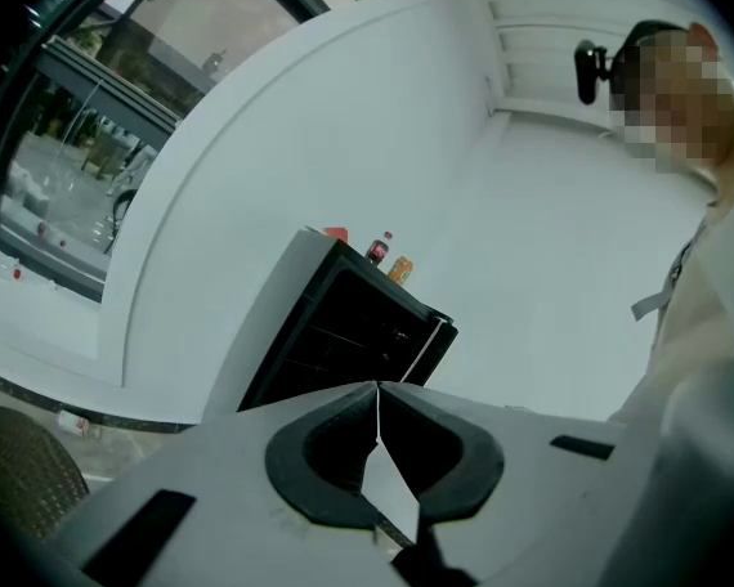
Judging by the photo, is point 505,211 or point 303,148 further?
point 505,211

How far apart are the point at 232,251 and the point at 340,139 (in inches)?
17.48

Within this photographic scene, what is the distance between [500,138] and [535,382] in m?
1.514

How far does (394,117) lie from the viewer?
0.548 m

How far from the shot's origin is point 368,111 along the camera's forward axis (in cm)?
48.3

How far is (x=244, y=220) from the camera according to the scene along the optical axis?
17.32 inches

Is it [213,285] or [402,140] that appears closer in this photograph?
[213,285]

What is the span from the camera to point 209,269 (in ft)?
1.420

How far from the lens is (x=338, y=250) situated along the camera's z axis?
0.303m

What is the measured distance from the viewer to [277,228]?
496 millimetres

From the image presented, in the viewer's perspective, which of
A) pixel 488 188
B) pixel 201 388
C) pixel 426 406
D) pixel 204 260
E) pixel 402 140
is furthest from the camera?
pixel 488 188

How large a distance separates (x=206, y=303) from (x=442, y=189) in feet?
3.534

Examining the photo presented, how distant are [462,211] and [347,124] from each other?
757 millimetres

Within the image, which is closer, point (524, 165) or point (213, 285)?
point (213, 285)

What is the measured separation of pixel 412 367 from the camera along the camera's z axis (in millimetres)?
500

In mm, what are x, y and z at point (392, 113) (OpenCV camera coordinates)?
(86, -640, 536)

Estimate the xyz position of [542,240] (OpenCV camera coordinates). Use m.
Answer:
(0.830, -0.252, 0.706)

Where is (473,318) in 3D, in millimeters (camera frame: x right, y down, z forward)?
(464, 112, 780)

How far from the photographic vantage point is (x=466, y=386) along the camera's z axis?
70.3cm

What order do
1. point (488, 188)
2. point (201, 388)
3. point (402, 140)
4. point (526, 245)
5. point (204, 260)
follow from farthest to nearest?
point (488, 188)
point (526, 245)
point (402, 140)
point (201, 388)
point (204, 260)

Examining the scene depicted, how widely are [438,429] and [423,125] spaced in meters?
0.983

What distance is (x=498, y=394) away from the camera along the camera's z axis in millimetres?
629

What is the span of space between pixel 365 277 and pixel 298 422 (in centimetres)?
29.3
